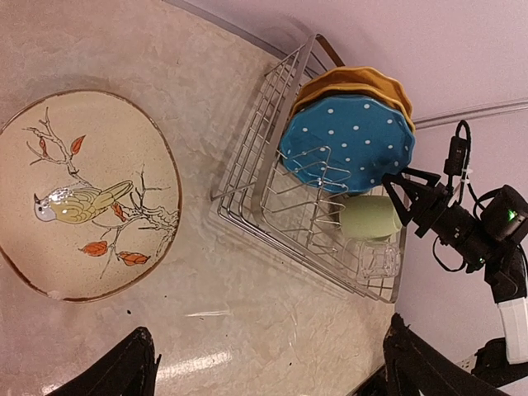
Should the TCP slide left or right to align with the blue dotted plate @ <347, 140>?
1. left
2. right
2.
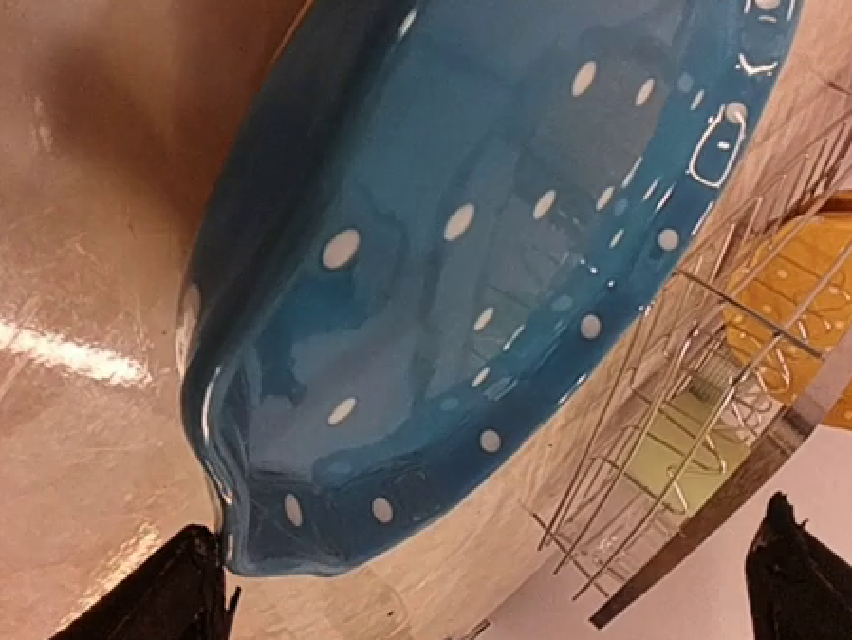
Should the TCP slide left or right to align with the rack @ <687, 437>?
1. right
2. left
1.
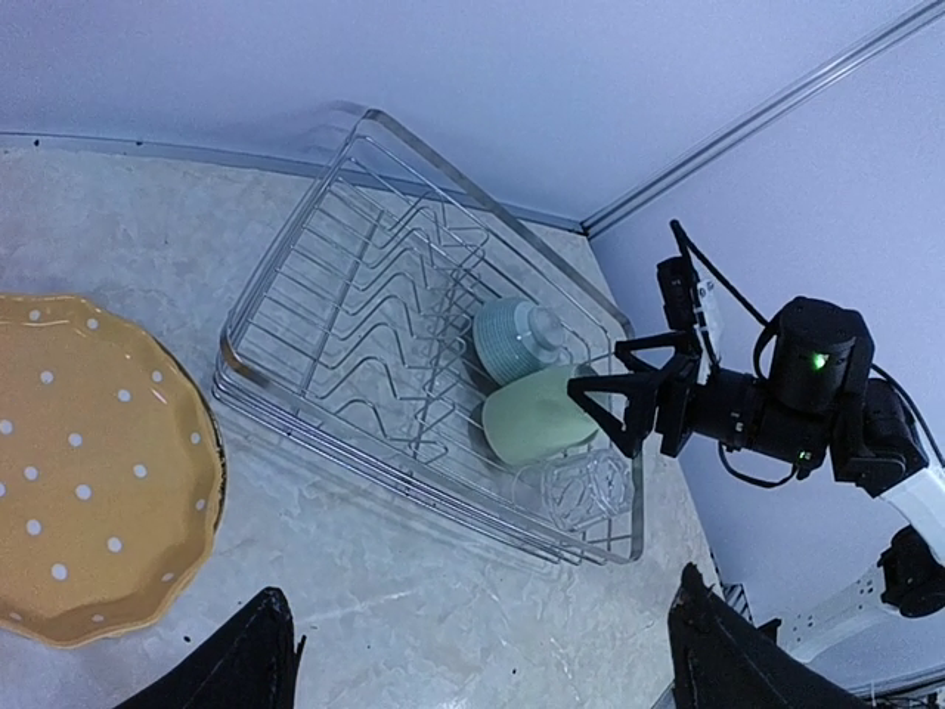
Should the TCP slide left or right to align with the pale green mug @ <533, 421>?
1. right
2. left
1.
